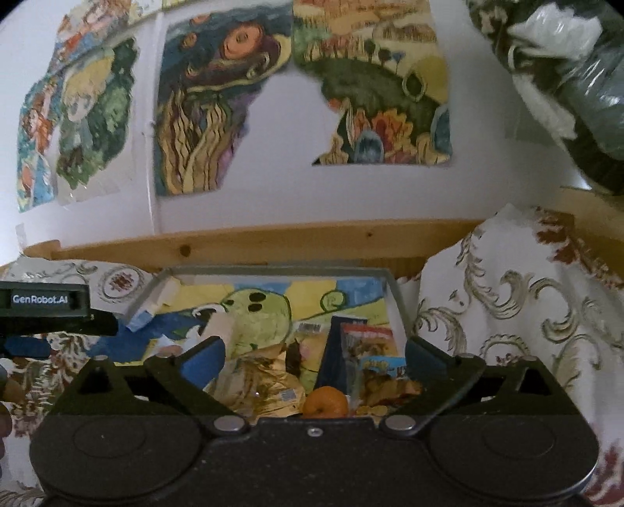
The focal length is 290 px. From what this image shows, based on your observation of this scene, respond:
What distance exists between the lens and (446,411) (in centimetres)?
5.9

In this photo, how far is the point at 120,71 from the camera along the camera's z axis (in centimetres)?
39.9

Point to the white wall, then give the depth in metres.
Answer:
(281, 182), 0.464 metres

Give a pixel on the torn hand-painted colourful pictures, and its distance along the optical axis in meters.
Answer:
[218, 105], 0.427 meters

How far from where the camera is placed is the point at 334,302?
0.400 meters

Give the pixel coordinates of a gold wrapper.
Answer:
[261, 384]

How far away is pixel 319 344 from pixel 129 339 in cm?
24.1

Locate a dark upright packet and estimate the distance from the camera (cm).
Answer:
(333, 357), 30.1 cm

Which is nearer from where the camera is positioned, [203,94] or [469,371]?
[469,371]

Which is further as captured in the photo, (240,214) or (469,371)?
(240,214)

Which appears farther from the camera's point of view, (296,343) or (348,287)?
(348,287)

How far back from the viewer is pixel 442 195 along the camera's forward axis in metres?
0.456

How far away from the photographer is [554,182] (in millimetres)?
421

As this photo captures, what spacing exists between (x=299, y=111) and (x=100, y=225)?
0.462 m

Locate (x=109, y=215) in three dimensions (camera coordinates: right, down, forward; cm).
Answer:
(-42.4, -11.1, 48.5)

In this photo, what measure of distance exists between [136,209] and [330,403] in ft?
1.630

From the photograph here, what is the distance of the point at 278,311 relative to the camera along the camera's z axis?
388 mm

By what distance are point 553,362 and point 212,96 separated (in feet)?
1.918

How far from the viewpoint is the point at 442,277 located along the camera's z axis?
32.0 centimetres

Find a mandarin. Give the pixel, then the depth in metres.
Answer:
(326,402), 0.214 metres

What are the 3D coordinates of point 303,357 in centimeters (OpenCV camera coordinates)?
(-1.3, 9.5, 30.8)

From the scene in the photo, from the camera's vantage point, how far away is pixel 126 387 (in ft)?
0.205
